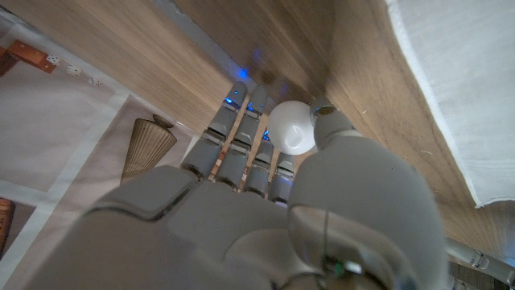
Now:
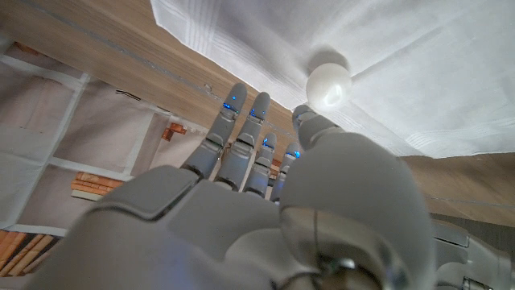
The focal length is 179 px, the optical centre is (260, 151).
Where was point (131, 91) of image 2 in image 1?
out of view
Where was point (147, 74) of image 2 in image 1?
out of view
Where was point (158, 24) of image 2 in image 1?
out of view
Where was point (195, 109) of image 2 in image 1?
[49, 0]
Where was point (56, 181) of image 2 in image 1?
out of view
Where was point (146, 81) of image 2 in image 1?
out of view
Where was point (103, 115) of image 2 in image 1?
out of view
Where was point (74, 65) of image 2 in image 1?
out of view
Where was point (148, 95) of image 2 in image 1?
out of view
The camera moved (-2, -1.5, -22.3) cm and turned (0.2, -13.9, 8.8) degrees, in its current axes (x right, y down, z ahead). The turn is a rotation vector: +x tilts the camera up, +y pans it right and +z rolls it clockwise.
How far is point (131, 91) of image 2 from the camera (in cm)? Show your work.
Match in image 1: out of view, so can't triangulate
Depth ~ 50.3 cm
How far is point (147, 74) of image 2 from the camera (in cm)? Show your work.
Match in image 1: out of view, so can't triangulate
Depth ~ 36.1 cm
